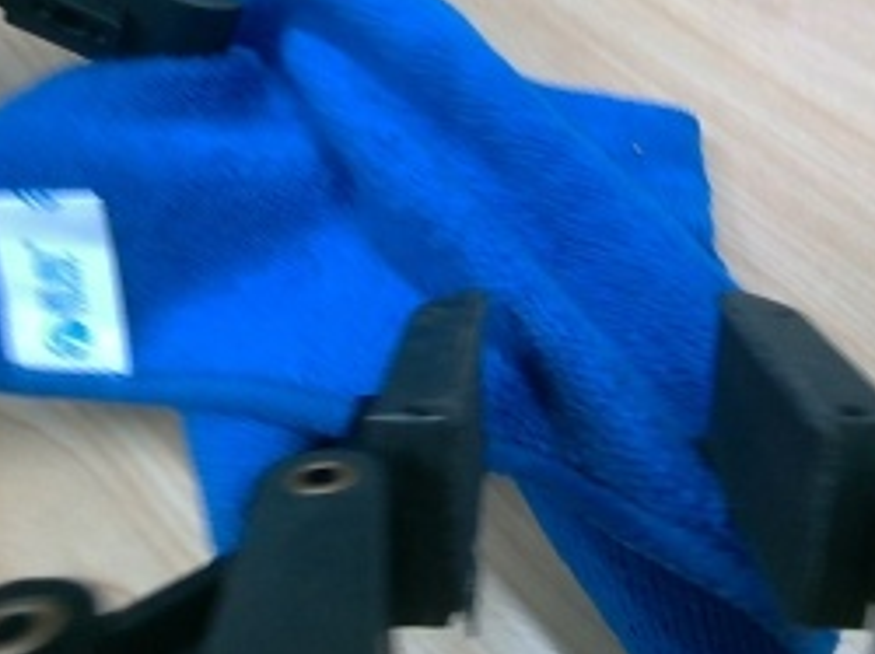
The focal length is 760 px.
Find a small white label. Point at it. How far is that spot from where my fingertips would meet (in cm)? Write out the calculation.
Where the fingertips would meet: at (593, 362), depth ≈ 11.2 cm
Small white label: at (47, 243), depth ≈ 15.2 cm
Ahead = object depth − fingertip depth = 15.2 − 11.2 = 4.0 cm
Right of the fingertips ≈ -10.7 cm
Down from the fingertips ≈ -2.1 cm
Straight-line distance = √(ahead² + right² + down²) = √(4.0² + (-10.7)² + (-2.1)²) = 11.6 cm
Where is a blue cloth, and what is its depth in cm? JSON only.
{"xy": [337, 173], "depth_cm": 16.9}
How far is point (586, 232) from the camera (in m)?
0.148
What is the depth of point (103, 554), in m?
0.146
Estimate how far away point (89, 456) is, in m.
0.158
